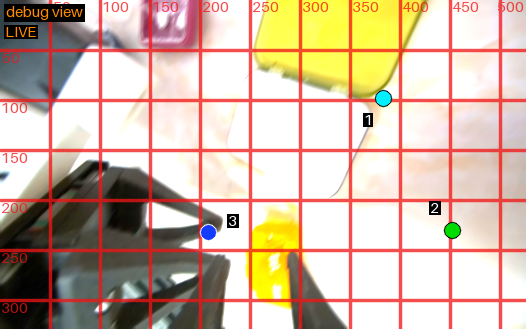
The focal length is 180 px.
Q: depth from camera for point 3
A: It's about 6.1 inches away.
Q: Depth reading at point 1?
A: I'd say 4.9 inches.
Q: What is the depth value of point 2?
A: Approximately 4.6 inches.
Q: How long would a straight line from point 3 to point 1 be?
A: It comes to 6.3 inches.
